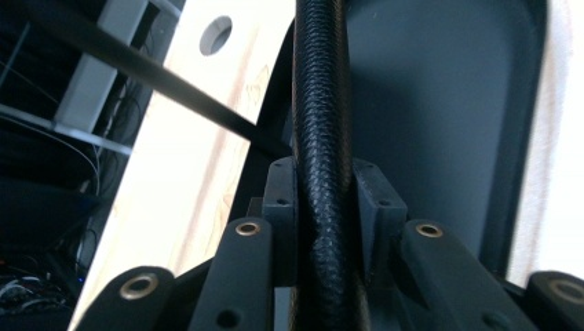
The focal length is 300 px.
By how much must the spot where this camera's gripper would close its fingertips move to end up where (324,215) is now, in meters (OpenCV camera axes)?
(0.000, 0.007, -0.026)

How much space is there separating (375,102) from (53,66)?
65.77 inches

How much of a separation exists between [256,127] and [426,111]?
10.7cm

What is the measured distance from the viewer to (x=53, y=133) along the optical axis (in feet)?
4.508

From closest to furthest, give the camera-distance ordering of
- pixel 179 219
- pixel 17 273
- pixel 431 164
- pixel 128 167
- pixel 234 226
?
pixel 234 226, pixel 431 164, pixel 179 219, pixel 128 167, pixel 17 273

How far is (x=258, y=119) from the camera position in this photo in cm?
21.3

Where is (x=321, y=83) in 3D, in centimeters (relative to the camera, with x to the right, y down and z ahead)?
(1.1, -3.0, 11.0)

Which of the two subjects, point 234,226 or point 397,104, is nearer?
point 234,226

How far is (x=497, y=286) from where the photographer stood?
0.054 m

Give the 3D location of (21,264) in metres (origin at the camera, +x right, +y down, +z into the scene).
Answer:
(-1.258, 0.456, 1.378)

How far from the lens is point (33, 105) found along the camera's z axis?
51.53 inches

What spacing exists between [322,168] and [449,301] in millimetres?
51

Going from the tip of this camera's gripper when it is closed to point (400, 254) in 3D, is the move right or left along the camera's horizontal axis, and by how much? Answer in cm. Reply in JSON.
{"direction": "right", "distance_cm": 1.7}

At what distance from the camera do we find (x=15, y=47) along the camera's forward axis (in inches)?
48.49

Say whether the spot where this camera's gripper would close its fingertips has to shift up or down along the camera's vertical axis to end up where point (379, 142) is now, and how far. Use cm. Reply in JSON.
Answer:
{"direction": "up", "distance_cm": 2.3}

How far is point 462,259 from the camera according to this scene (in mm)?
61

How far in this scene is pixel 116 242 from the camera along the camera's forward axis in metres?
0.323

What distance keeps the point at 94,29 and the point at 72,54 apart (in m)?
1.665

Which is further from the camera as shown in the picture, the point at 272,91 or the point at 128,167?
the point at 128,167

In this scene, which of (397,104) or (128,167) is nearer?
(397,104)

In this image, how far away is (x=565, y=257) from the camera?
0.134 m

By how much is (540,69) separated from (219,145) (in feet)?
0.773

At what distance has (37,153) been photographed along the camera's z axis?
4.459ft

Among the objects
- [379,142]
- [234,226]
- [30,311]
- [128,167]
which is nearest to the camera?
[234,226]

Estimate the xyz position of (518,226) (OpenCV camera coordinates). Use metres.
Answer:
(0.111, 0.030, 0.146)

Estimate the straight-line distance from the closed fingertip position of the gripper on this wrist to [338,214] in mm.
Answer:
27

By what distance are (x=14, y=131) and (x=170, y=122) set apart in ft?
4.677
